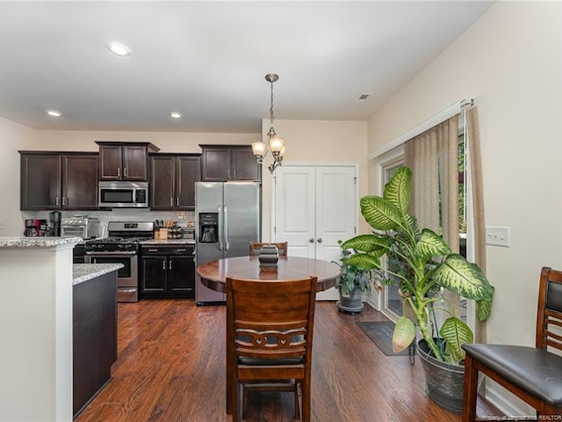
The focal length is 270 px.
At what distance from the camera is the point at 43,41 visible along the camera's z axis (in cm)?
218

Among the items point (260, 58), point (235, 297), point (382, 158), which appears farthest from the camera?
point (382, 158)

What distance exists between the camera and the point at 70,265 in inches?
62.4

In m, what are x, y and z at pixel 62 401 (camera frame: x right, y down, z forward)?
(-1.25, 1.08, 1.51)

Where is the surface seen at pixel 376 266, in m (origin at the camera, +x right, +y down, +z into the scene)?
(0.72, 0.43, 2.10)

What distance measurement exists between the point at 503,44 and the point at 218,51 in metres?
2.12

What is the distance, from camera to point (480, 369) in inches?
56.1

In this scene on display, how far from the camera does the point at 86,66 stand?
2.58 metres

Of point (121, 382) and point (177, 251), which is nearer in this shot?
point (121, 382)

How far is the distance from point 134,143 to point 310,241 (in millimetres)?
3200

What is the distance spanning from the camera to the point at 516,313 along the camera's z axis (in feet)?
5.84

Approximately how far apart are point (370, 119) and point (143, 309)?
169 inches

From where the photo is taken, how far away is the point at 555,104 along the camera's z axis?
1561mm

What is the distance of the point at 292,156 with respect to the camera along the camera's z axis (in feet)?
13.6

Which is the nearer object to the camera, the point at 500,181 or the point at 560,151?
the point at 560,151

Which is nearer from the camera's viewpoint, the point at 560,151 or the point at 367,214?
the point at 560,151

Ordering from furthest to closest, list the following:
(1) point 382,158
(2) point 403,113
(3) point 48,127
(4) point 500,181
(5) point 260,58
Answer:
1. (3) point 48,127
2. (1) point 382,158
3. (2) point 403,113
4. (5) point 260,58
5. (4) point 500,181

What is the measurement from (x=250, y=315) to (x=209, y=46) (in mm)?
2196

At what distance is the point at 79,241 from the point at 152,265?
277 cm

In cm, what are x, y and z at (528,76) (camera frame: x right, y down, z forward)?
(150, -81, 171)

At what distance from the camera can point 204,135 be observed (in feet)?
16.0

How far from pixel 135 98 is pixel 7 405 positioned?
312cm

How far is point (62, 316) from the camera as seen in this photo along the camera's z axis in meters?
1.49
